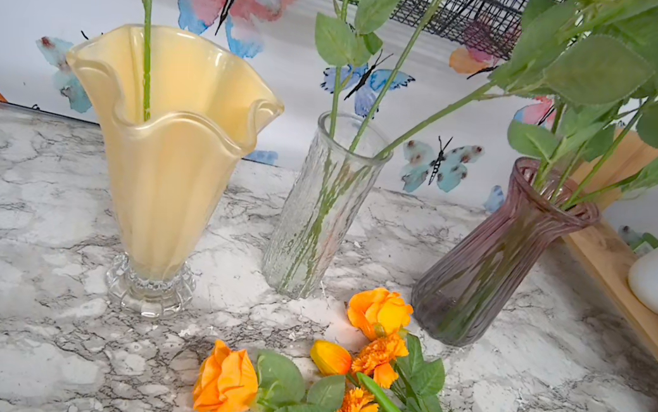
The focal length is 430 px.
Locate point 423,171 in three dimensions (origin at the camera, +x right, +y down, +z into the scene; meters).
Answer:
(0.159, -0.051, 0.777)

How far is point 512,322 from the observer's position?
0.629m

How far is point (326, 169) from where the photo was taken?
1.345ft

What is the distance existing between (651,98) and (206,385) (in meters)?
0.476

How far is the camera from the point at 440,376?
0.469 metres

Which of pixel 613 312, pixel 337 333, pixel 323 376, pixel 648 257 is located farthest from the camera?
pixel 613 312

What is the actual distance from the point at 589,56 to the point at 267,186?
0.430 m

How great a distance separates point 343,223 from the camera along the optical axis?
0.447 meters

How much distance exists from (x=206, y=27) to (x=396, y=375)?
46.4 centimetres

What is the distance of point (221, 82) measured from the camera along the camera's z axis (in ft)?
1.191

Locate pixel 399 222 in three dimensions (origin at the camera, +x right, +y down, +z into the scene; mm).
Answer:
(109, 29, 701)

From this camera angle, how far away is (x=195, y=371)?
1.251 ft

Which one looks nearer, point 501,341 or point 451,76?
point 501,341

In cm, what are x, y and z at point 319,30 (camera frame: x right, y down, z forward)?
(-1.1, -13.8, 38.8)

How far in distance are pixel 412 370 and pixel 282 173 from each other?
1.132 ft

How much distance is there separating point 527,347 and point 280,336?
1.187ft

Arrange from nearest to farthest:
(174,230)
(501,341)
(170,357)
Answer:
(174,230), (170,357), (501,341)

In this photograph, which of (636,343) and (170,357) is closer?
(170,357)

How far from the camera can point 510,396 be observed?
525 millimetres

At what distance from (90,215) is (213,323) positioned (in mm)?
187

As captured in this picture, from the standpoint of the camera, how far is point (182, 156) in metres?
0.285

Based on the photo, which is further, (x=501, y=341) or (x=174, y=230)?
(x=501, y=341)

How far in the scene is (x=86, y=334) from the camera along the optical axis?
1.184 ft
